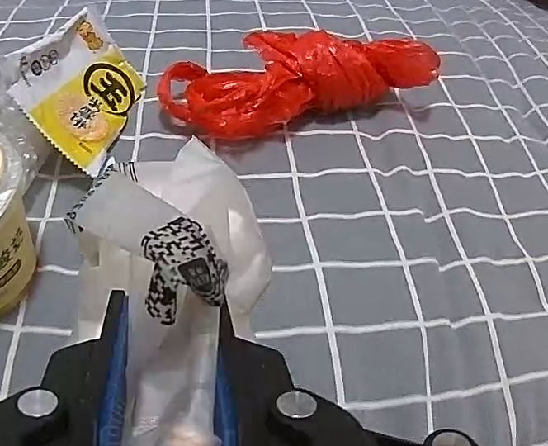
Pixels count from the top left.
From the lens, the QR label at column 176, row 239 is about 0.110 metres away.
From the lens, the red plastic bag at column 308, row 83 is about 0.322 metres away.
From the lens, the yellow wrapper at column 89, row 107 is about 0.301 metres away.
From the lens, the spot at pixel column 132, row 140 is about 0.315 metres away.
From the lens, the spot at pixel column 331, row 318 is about 0.236 metres away.
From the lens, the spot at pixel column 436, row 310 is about 0.250 metres away.
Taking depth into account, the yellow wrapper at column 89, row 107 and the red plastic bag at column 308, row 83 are 0.142 metres apart.
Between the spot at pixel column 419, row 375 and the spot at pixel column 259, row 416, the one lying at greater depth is the spot at pixel column 419, row 375.
